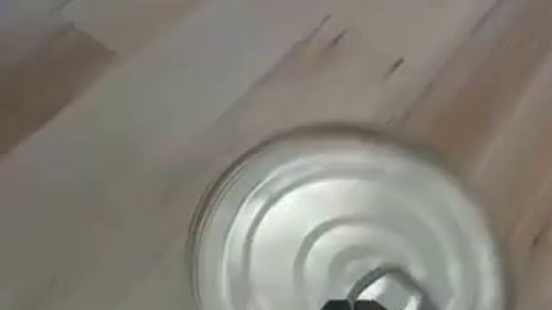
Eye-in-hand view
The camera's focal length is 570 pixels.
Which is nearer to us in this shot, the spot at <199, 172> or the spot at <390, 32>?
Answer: The spot at <199, 172>.
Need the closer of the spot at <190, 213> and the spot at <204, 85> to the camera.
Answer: The spot at <190, 213>.
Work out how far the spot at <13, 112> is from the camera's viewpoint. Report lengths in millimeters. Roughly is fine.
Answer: 212 mm.
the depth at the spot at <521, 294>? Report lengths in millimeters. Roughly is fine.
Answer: 191 mm.
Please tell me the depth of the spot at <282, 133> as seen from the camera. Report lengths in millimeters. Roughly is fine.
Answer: 219 mm.
